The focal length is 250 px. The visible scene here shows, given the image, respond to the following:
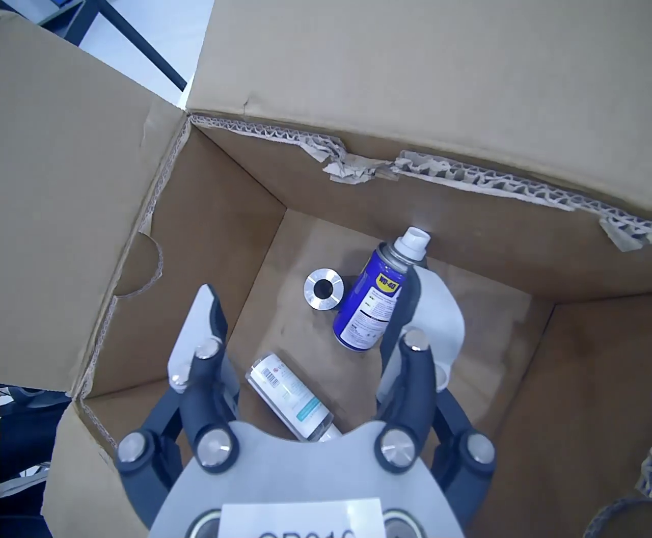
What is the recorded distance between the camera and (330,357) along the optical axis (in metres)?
0.27

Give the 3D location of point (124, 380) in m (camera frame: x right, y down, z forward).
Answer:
(-0.169, 0.096, 0.208)

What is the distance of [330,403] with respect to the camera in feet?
0.87

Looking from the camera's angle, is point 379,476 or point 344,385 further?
point 344,385

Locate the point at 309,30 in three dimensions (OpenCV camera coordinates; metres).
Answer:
(-0.006, -0.137, 0.133)

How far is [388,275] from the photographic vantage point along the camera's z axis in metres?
0.19

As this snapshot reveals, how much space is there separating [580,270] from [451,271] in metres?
0.11

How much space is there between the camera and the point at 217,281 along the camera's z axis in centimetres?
26.1

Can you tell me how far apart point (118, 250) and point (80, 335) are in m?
0.07

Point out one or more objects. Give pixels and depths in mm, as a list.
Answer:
- blue spray can (372, 301): 198 mm
- box (407, 66): 113 mm
- white bottle (290, 398): 232 mm
- short metal cylinder (323, 289): 256 mm

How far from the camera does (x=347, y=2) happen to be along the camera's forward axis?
0.12m

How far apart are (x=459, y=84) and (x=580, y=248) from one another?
10.2cm

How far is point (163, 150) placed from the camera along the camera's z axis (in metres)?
0.18

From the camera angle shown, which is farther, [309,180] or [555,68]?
[309,180]

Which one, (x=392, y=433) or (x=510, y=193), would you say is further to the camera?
(x=510, y=193)

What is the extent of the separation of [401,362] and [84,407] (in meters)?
0.24

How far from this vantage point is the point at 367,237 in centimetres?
27.3

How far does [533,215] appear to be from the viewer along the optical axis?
0.11m
